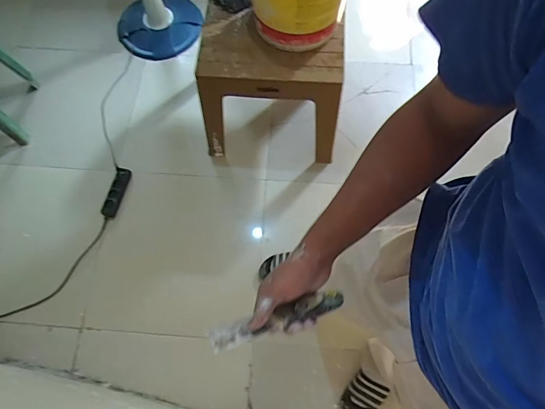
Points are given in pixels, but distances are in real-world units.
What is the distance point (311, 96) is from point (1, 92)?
130.4 cm

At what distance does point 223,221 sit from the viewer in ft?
4.97

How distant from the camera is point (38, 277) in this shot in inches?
53.54

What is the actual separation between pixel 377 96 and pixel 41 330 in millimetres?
1607

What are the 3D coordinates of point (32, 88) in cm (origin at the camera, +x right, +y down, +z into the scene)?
(-98.2, -47.4, 155.7)

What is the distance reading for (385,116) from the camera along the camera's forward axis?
5.629 ft

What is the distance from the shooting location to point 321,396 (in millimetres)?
1266

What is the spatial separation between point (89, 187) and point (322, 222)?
47.73 inches

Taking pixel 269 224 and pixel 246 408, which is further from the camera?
pixel 269 224

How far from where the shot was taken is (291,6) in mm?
1014

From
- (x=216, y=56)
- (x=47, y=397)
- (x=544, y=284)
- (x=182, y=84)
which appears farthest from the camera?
(x=182, y=84)

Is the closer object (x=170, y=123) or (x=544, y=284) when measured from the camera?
(x=544, y=284)

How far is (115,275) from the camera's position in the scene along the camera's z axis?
1410 millimetres

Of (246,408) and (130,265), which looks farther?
(130,265)

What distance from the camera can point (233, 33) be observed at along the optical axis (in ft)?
3.91

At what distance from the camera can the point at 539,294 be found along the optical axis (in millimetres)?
258

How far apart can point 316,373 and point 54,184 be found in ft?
3.80

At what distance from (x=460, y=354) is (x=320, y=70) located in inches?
39.59

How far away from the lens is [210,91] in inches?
46.00

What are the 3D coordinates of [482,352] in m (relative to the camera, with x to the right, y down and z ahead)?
(0.171, 0.120, 0.318)

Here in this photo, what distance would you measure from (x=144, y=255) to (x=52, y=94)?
820mm

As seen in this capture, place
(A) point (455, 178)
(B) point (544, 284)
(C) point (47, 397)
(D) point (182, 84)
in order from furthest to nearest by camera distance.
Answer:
1. (D) point (182, 84)
2. (C) point (47, 397)
3. (A) point (455, 178)
4. (B) point (544, 284)

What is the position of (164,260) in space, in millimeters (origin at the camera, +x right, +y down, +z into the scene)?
(-411, 214, 1458)
